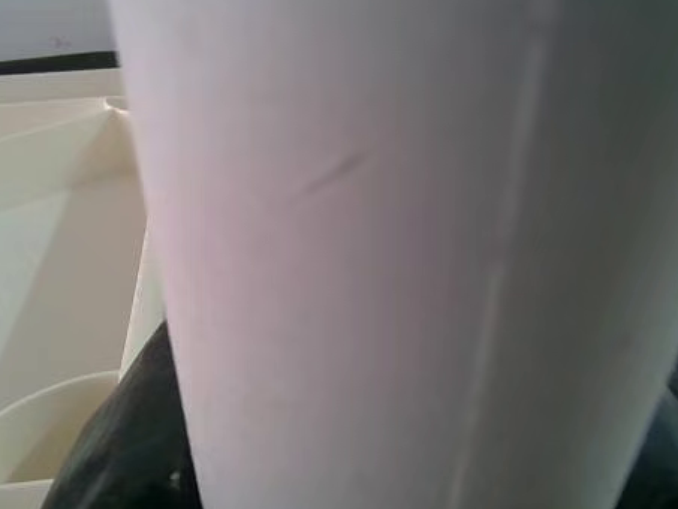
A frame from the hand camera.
**Question:** Compare the depth of point [59, 267] and point [553, 92]. Which is farther?
**Answer:** Point [59, 267].

**Question:** Can you tell how far point [439, 75] is from the camera? (in centimetres)
**Answer:** 4.2 cm.

**Question:** the camera and point [422, 336] more than 9.7 cm apart?
**Answer:** No.

**Question:** Quick one: depth of point [403, 5]? (in centimetres)
**Answer:** 4.1 cm.

